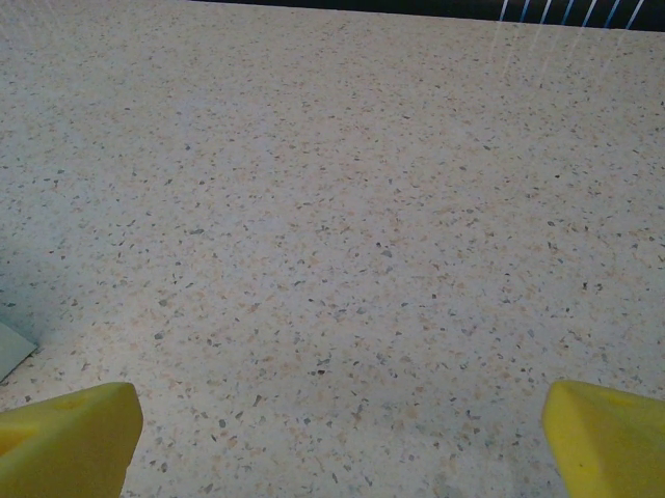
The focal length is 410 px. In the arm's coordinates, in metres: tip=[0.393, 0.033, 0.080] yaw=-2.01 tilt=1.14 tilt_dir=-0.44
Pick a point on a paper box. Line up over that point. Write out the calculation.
Paper box: at (10, 351)
Going straight down, the gripper lands at: (340, 469)
Error right in the picture ~ -0.144 m
Error up in the picture ~ 0.046 m
Picture right, in the arm's axes = (cos(yaw), sin(yaw)) = (cos(-2.01), sin(-2.01)) = (-0.425, -0.905)
Picture up, in the arm's axes = (-sin(yaw), cos(yaw)) = (0.905, -0.425)
Move = error right * picture right + error up * picture up = -0.144 * (-0.425, -0.905) + 0.046 * (0.905, -0.425) = (0.103, 0.111) m
Goal = tip + move = (0.393, 0.033) + (0.103, 0.111) = (0.496, 0.144) m
Length of the move = sqrt(0.103**2 + 0.111**2) = 0.151 m
Already lined up (within 0.02 m)? 0.151 >= 0.02, so no
